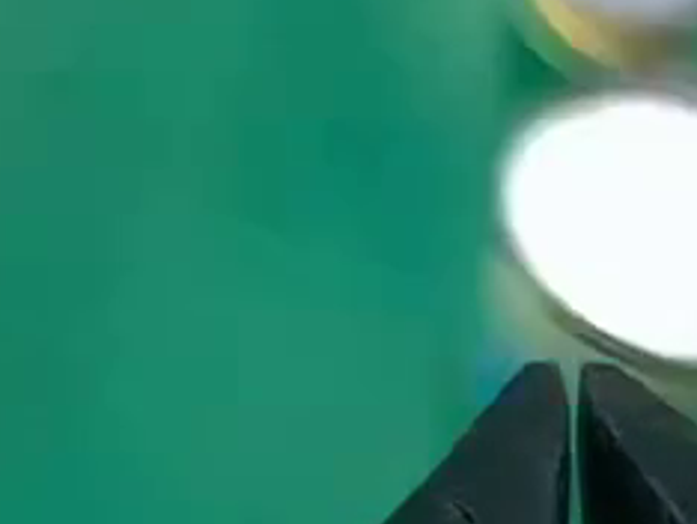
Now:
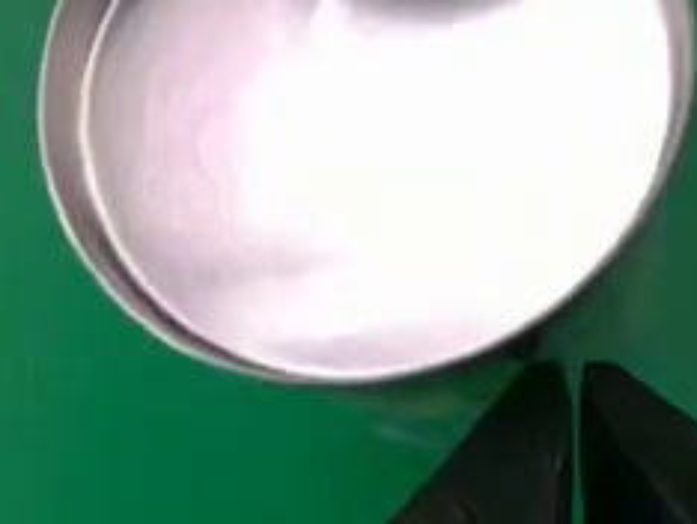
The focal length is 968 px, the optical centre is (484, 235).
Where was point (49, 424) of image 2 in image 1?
[299, 426]
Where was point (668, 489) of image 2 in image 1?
on the gripper
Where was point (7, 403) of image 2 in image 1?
[266, 409]
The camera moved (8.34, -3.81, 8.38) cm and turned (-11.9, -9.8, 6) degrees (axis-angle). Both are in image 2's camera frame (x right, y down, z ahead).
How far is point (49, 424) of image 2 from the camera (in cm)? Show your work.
In image 1: (299, 426)
Lens distortion: small
Without the rotation = (299, 426) rotated by (11.9, 9.8, -6) degrees = (479, 230)
Parallax in x = 479 - 49 = 430 px
Pixels from centre = 479 - 484 = -5 px
Depth = (focal length * move right - pixels from centre * move ahead) / parallax = (968 * 8.34 - (-5) * 8.38) / 430 = (8073.12 - (-41.9)) / 430 = 8115.02 / 430 = 18.9 cm
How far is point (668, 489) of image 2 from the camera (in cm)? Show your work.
In image 1: it moves with the camera, so can't triangulate
Depth by eye ≈ 7.3 cm
